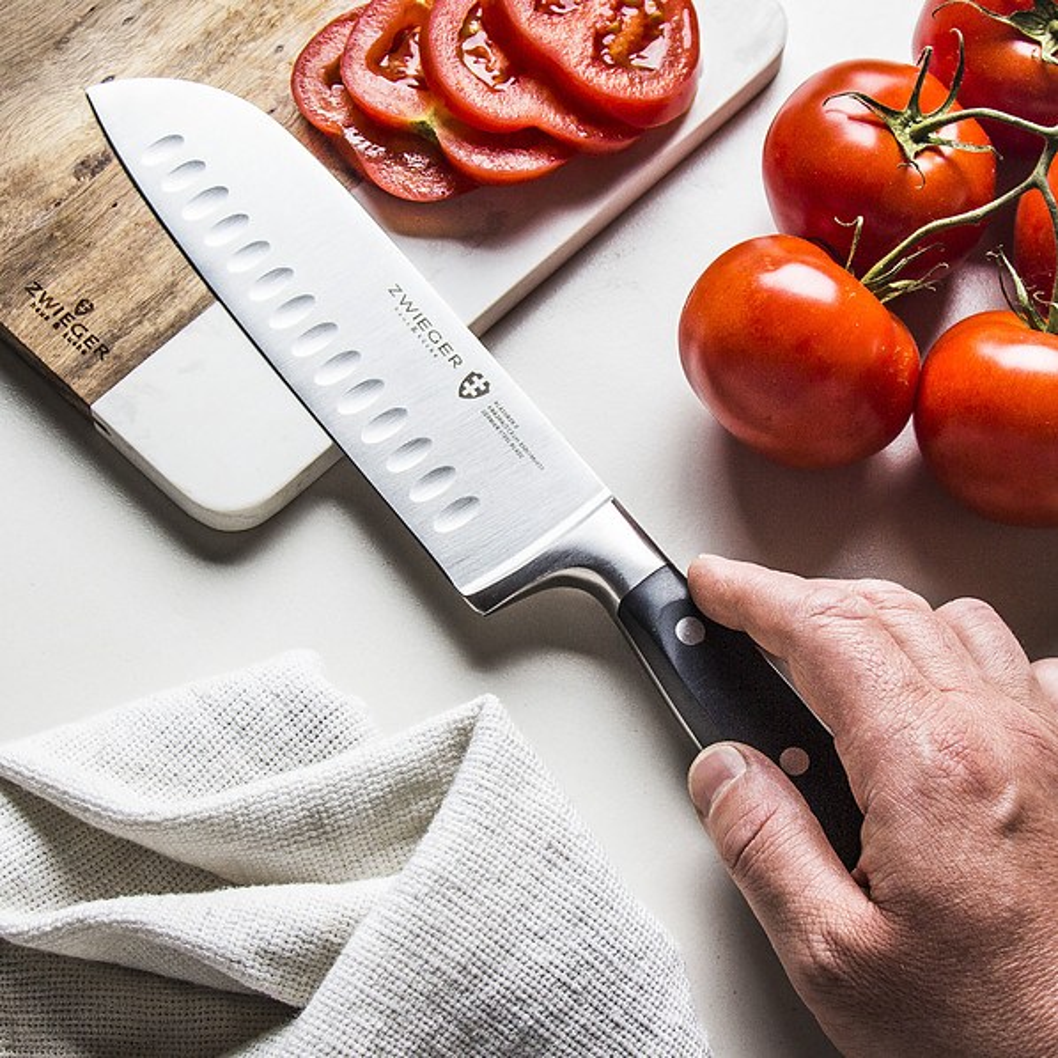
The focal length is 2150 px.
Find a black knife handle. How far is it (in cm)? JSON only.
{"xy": [738, 697], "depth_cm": 58.0}
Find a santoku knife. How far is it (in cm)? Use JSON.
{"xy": [440, 413], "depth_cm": 59.9}
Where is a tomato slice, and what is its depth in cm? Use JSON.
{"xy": [364, 133], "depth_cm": 63.5}
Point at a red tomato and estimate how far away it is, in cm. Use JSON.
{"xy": [796, 355], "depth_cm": 57.8}
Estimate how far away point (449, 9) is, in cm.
62.9
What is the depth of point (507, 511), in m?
0.60
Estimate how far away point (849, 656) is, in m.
0.56
